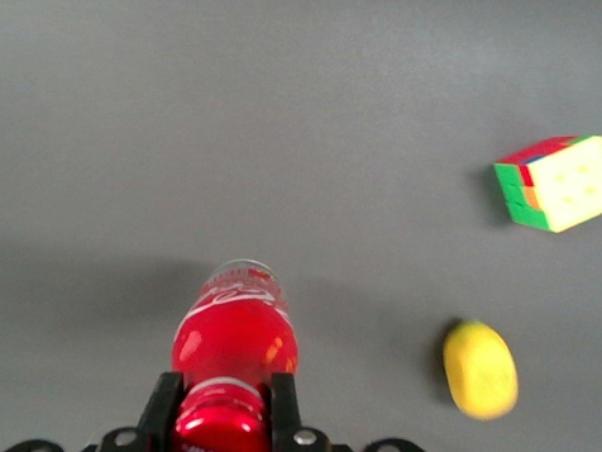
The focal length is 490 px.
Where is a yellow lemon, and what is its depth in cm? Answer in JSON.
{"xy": [479, 369], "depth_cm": 38.4}
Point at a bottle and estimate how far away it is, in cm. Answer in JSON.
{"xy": [230, 346], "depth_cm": 16.5}
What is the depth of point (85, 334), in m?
0.416
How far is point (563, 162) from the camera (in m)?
0.355
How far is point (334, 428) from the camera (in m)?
0.435
